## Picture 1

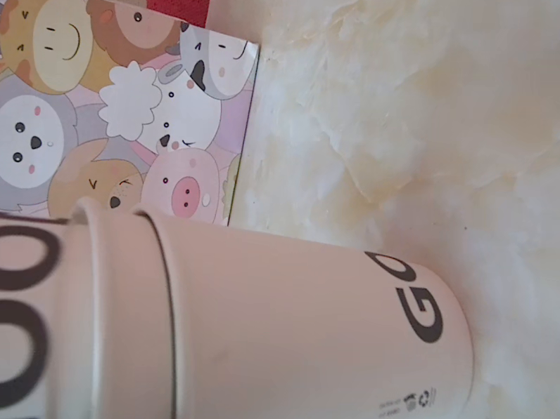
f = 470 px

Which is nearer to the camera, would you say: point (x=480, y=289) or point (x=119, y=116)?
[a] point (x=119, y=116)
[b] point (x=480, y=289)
[b]
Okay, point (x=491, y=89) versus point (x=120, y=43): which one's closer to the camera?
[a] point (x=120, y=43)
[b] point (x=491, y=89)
[b]
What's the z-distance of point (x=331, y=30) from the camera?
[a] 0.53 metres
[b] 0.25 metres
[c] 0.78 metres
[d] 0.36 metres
[b]
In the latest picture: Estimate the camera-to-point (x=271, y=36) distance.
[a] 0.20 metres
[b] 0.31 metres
[b]
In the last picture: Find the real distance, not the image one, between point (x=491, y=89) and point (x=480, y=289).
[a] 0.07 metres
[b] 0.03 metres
[a]
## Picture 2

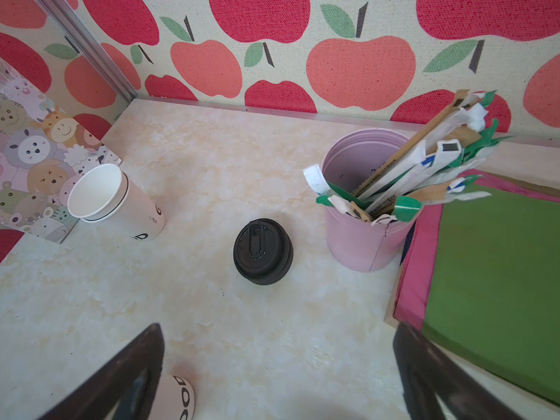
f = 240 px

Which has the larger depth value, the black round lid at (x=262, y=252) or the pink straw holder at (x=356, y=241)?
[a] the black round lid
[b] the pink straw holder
[a]
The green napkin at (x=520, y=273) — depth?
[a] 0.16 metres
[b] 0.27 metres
[b]
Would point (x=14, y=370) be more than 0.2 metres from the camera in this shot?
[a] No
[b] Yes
[b]
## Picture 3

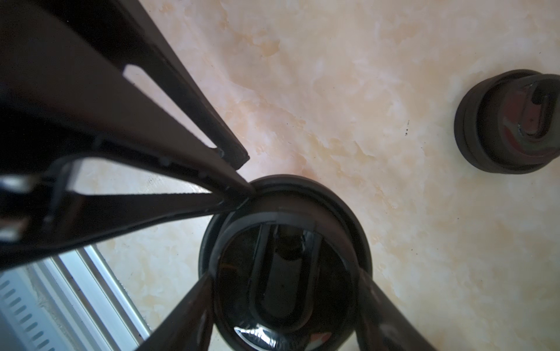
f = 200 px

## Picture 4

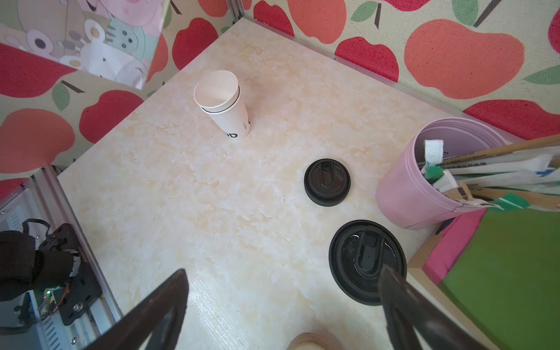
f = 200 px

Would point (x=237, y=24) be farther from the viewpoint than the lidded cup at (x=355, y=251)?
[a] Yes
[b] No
[a]
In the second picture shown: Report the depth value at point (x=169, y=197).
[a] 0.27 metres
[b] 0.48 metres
[b]
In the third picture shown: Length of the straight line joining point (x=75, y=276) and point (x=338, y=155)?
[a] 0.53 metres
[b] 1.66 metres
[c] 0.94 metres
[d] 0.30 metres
[d]
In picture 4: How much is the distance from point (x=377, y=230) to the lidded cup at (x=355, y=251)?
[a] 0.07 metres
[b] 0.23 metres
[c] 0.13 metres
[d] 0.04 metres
[d]
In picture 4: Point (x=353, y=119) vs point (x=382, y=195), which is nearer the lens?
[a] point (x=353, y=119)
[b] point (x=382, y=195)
[b]
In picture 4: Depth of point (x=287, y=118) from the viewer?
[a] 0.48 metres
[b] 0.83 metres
[a]
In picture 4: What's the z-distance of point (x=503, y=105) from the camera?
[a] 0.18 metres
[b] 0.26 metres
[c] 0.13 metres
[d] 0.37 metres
[d]
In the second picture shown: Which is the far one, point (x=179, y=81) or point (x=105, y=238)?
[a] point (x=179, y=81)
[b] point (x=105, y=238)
[a]
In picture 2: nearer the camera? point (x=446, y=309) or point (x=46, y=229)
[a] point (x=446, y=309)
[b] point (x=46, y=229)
[a]
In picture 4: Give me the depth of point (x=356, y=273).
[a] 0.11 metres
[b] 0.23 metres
[b]
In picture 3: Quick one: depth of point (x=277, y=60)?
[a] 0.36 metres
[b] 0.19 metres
[b]
